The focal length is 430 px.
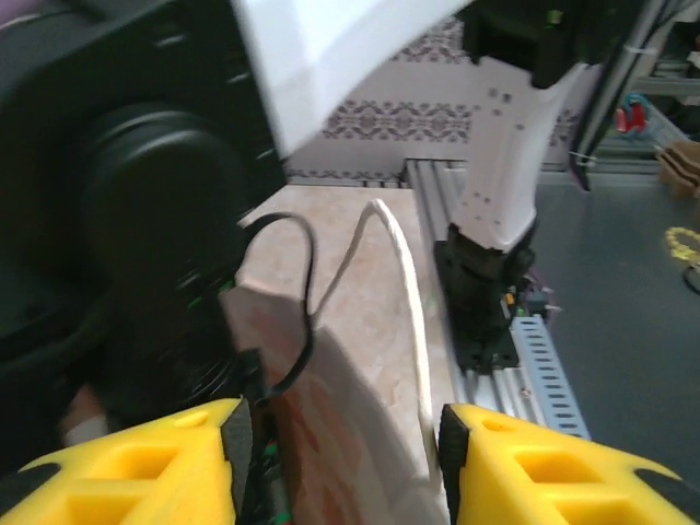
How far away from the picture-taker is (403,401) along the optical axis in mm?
450

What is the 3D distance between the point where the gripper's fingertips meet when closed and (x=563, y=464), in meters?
0.043

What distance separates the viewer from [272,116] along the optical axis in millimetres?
109

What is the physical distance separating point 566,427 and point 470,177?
0.276m

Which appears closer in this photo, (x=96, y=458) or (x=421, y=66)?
(x=96, y=458)

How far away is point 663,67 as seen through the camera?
1103 mm

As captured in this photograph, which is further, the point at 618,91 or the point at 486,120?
the point at 618,91

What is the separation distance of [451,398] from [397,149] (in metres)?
0.452

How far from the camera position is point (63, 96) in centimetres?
7.4

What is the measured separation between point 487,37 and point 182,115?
0.812 ft

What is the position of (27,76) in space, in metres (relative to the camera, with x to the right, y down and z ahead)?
(-0.052, -0.031, 0.070)

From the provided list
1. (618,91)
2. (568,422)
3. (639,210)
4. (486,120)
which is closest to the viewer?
(486,120)

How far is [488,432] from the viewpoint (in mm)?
77

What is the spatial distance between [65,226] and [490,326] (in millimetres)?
479

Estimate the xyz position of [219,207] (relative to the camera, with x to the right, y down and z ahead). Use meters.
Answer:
(-0.027, -0.013, 0.093)

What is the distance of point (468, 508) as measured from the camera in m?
0.082

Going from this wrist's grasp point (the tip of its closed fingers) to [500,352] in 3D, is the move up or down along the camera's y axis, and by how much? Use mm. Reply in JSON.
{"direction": "down", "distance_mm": 64}

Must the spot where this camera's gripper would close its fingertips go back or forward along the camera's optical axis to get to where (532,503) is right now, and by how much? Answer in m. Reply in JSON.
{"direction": "back", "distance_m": 0.037}

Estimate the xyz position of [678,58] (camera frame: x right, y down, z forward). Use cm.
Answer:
(86.9, -53.7, 110.2)

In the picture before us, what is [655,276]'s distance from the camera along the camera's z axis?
592 millimetres

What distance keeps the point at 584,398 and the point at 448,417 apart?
0.453m

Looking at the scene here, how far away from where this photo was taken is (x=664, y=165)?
0.733 m

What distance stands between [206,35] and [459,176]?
694mm

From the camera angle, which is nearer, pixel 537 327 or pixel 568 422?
pixel 568 422

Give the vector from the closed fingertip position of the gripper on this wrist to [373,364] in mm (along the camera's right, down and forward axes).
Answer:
(33, 75, 384)

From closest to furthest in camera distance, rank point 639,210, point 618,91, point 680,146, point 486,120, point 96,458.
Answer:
point 96,458 → point 486,120 → point 618,91 → point 639,210 → point 680,146

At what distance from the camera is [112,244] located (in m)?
0.081
